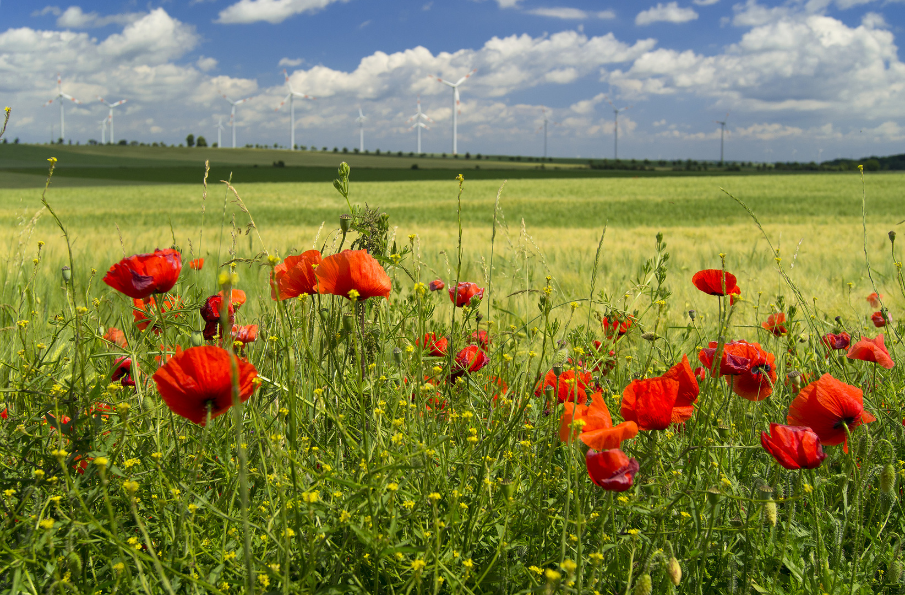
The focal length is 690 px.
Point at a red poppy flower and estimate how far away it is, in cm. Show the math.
Pixel: (203, 382)
Opposite edges: (157, 389), (257, 375)
Apparent span = √((257 - 157)² + (389 - 375)²) = 101 px
Actual span ≈ 7.5 cm
Distance from the camera = focal length × actual span / apparent span = 690 × 7.5 / 101 = 51.2 cm
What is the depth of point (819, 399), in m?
0.639
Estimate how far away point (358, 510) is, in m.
0.560
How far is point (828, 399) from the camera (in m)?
0.638
